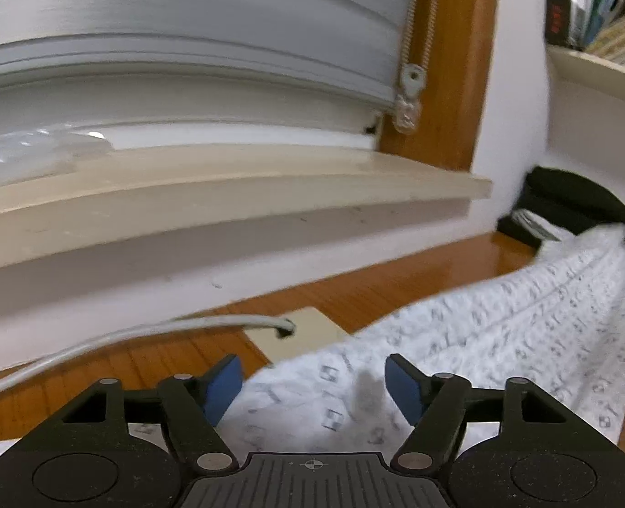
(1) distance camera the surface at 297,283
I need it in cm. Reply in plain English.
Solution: The camera sees the surface at 297,283 at a depth of 30.2 cm.
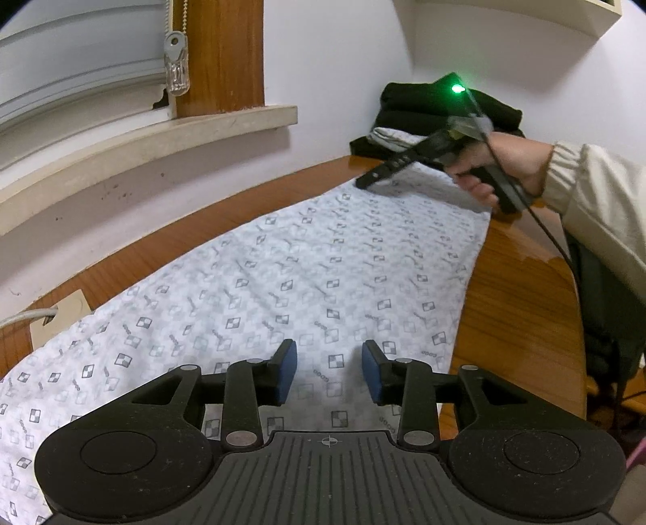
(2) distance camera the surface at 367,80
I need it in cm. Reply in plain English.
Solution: The camera sees the surface at 367,80 at a depth of 53.3 cm.
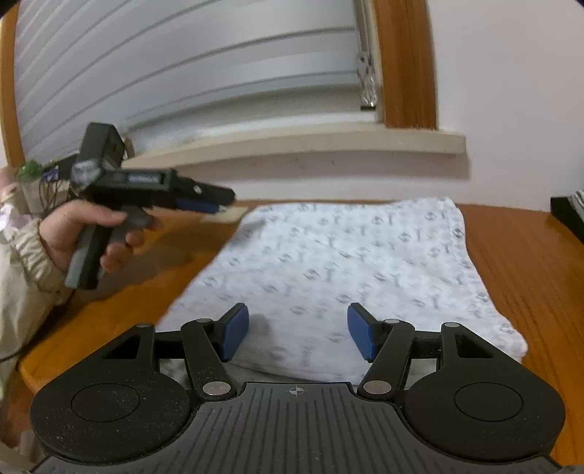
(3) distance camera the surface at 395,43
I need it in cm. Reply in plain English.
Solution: The camera sees the surface at 395,43 at a depth of 26.9 cm.
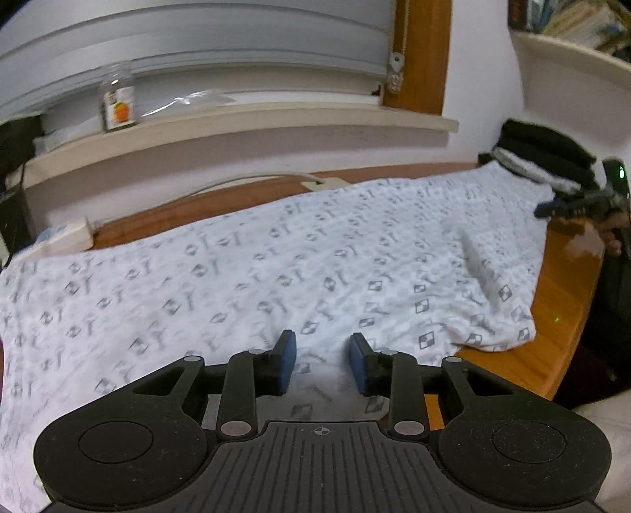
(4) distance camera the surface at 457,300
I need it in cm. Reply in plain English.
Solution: The camera sees the surface at 457,300 at a depth of 20.2 cm.
